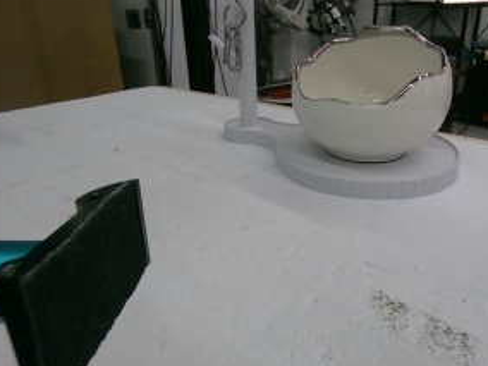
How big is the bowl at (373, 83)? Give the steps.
Physical span ≈ 12.4 cm
Edge pixels: (292, 93), (451, 93)
Span in pixels = 451 − 292 = 159 px
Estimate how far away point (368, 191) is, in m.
0.29
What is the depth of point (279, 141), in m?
0.38
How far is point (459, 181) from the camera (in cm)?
31.7
